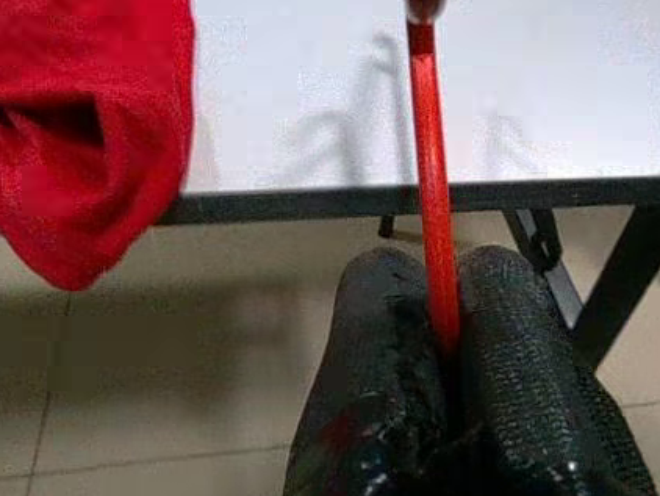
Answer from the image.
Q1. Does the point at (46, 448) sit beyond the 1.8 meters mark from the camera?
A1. nope

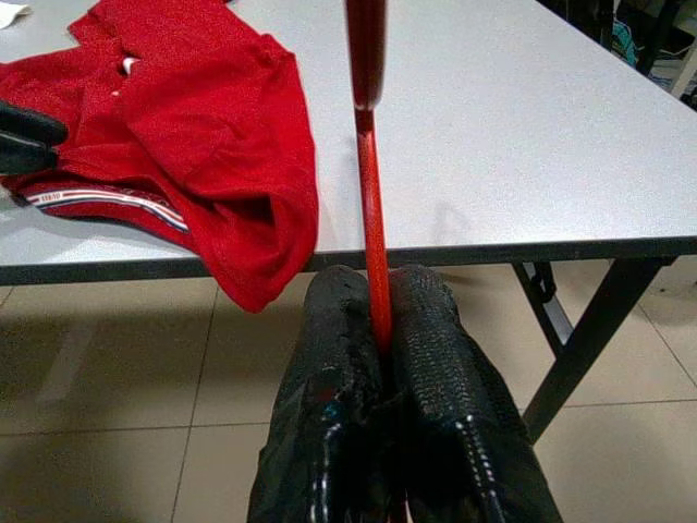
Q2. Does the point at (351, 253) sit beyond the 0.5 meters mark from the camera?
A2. nope

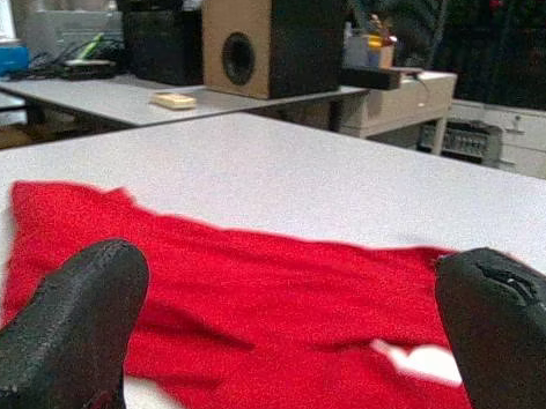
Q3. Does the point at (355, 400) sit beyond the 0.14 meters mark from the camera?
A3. yep

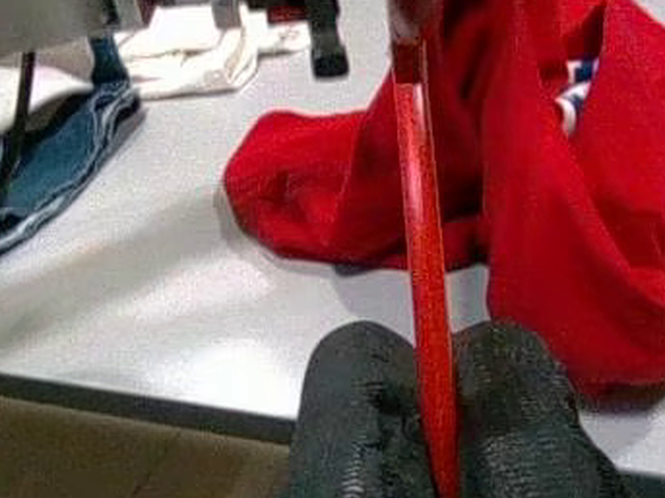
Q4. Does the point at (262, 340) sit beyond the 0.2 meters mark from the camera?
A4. yep

